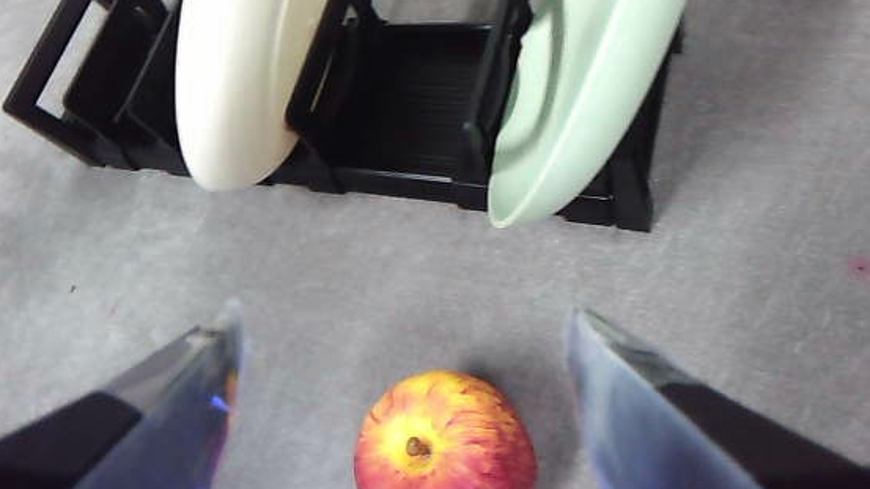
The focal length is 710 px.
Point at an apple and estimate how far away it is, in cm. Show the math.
Location: (442, 456)
Edges: (360, 432), (536, 475)
Size in the image = √((536 − 360)² + (475 − 432)²) = 181 px
True size ≈ 7.3 cm
Depth = focal length × true size ÷ size in the image = 710 × 7.3 ÷ 181 = 28.6 cm
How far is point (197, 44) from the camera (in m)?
0.283
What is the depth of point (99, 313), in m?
0.450
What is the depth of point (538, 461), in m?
0.319
